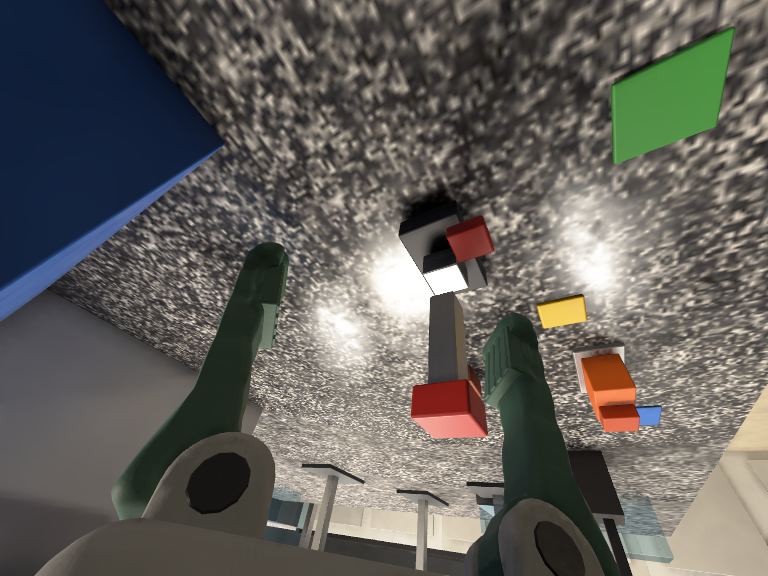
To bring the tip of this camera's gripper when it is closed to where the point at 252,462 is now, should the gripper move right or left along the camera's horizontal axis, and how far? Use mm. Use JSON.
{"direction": "left", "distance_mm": 28}

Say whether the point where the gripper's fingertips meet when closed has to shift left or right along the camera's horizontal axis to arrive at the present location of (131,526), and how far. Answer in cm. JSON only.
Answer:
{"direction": "left", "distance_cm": 3.4}

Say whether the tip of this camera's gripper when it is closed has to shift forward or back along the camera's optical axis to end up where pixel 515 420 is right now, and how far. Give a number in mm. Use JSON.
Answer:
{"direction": "back", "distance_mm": 43}

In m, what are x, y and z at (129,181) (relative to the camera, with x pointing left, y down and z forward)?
(0.164, -0.068, 0.179)

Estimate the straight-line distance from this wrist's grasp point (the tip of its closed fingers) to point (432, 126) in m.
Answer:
0.167

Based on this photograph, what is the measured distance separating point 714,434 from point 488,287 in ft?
1.942

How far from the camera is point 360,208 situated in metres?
0.285

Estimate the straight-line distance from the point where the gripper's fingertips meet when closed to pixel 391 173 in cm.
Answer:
16.4

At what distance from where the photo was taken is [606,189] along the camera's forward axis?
240 mm

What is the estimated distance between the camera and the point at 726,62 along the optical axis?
17.3 centimetres

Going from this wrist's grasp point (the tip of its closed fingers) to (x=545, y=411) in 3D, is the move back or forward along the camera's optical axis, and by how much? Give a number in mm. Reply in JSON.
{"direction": "back", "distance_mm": 46}

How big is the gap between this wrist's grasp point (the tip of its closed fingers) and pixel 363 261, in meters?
0.206

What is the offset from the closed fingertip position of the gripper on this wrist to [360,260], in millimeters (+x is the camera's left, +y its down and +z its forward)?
(33, -40, 200)

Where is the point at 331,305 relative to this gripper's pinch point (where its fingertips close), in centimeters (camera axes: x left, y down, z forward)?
(8.0, 1.8, 26.8)

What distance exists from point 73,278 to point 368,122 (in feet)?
1.779

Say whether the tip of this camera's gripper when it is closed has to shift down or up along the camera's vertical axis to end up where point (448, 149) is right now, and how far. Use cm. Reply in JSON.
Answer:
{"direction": "up", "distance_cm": 12.4}

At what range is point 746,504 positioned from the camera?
2286 millimetres

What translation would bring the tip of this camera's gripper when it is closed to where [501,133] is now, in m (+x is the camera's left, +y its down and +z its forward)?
(-0.089, -0.130, 0.085)

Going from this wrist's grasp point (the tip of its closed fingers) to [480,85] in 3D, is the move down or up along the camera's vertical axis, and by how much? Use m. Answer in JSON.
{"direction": "up", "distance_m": 0.154}

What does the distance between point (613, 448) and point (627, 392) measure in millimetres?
417
